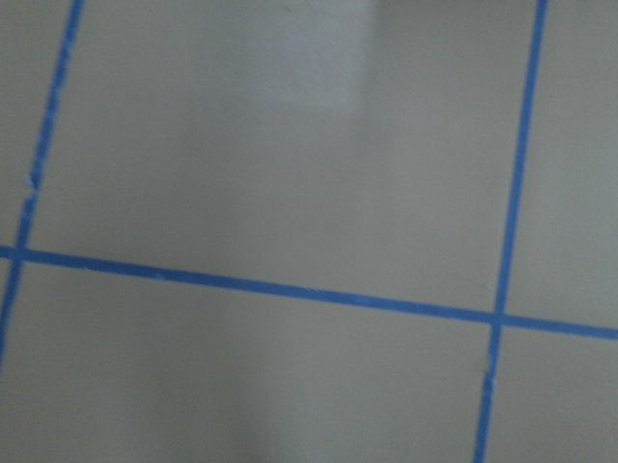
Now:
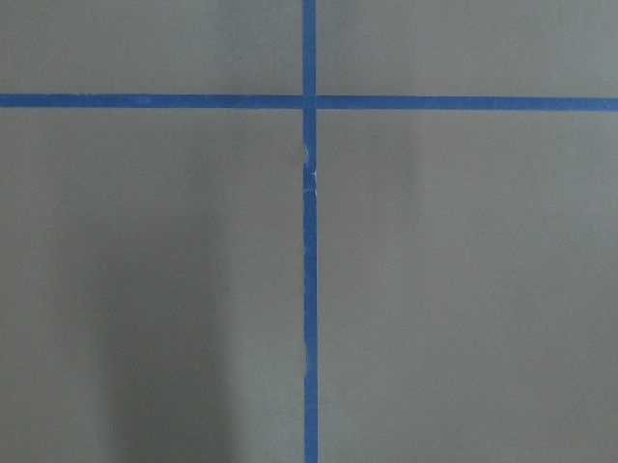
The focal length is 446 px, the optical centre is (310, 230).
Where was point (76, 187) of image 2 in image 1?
[293, 368]
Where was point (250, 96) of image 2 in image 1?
[449, 308]
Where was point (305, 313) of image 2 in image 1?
out of view
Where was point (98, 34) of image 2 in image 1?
[332, 238]
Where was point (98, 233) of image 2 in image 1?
[304, 411]
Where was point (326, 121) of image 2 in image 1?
[509, 336]
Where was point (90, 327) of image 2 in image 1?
out of view
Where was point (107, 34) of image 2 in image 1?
[339, 239]
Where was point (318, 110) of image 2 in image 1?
[503, 327]
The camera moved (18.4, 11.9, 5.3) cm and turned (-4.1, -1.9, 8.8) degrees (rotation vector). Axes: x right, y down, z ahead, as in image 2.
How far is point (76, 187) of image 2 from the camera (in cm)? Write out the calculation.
Match in image 1: (293, 368)
Lens distortion: small
Without the rotation = (293, 368) rotated by (4.1, 1.9, -8.8) degrees = (326, 334)
Disparity in x = 326 − 76 = 250 px
Pixels from centre = 326 − 310 = 16 px
Depth = (focal length × move right − pixels from centre × move ahead) / disparity = (446 × 18.4 − 16 × 5.3) / 250 = (8206.4 − 84.8) / 250 = 8121.6 / 250 = 32.5 cm
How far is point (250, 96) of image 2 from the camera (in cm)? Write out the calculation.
Match in image 1: (449, 308)
Lens distortion: small
Without the rotation = (449, 308) rotated by (4.1, 1.9, -8.8) degrees = (472, 253)
Disparity in x = 472 − 250 = 222 px
Pixels from centre = 472 − 310 = 162 px
Depth = (focal length × move right − pixels from centre × move ahead) / disparity = (446 × 18.4 − 162 × 5.3) / 222 = (8206.4 − 858.6) / 222 = 7347.8 / 222 = 33.1 cm
